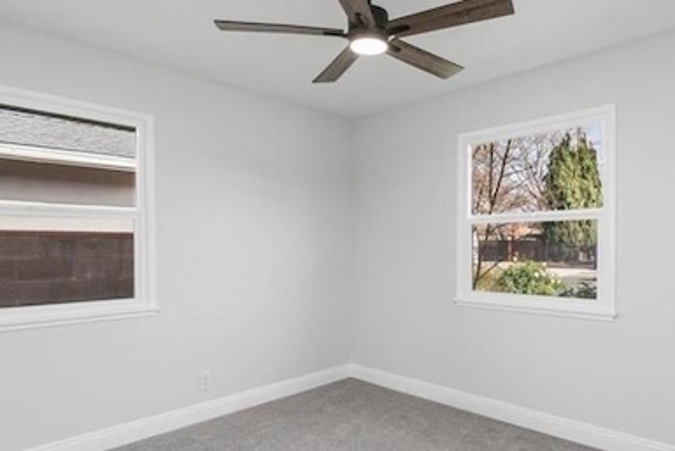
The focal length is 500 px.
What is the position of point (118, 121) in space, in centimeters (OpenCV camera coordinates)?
(-143, -68, 367)

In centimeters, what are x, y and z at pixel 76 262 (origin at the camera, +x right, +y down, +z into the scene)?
(-165, 25, 352)

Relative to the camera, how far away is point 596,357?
9.95 ft

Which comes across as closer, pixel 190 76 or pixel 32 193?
pixel 32 193

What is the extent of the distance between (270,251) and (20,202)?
1739 millimetres

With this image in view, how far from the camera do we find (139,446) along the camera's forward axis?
3462 mm

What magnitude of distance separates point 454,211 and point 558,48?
4.76 ft

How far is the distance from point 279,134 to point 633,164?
282 centimetres

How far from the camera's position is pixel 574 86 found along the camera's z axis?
10.6ft

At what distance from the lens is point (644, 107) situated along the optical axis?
2863 millimetres

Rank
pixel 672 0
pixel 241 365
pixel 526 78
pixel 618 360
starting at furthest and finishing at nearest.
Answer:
pixel 241 365 > pixel 526 78 > pixel 618 360 > pixel 672 0

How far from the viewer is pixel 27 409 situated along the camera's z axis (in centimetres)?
319

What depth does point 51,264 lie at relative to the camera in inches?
135

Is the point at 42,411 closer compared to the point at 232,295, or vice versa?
the point at 42,411

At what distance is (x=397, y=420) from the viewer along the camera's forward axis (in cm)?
368

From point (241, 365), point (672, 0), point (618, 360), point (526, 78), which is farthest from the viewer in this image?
point (241, 365)

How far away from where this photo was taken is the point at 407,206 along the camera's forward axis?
4421 mm

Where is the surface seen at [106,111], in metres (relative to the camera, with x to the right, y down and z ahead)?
(-1.47, -0.73, 3.59)

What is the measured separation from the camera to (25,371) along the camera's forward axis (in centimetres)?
321

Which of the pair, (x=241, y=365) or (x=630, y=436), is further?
(x=241, y=365)

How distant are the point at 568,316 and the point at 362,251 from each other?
7.09ft

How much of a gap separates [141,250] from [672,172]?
350cm

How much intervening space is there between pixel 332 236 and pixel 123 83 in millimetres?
2092
